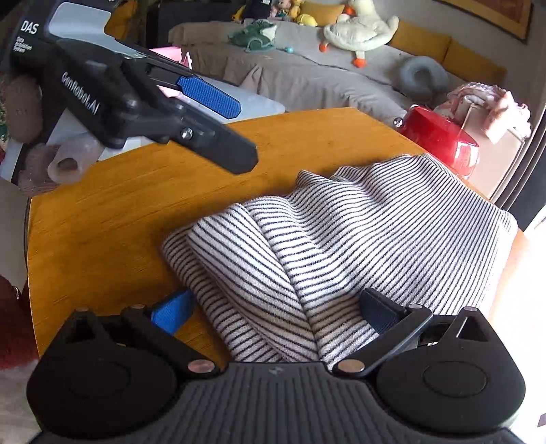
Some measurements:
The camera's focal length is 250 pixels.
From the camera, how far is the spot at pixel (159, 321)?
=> Measured from the camera, the spot at pixel (159, 321) is 3.8 inches away.
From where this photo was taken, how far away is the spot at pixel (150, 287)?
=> Seen from the camera, the spot at pixel (150, 287) lies at a depth of 6.0 inches.
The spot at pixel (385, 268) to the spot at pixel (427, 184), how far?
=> Taking depth into account, the spot at pixel (385, 268) and the spot at pixel (427, 184) are 5.5 inches apart.
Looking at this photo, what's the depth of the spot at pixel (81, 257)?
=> The camera sees the spot at pixel (81, 257) at a depth of 6.1 inches.
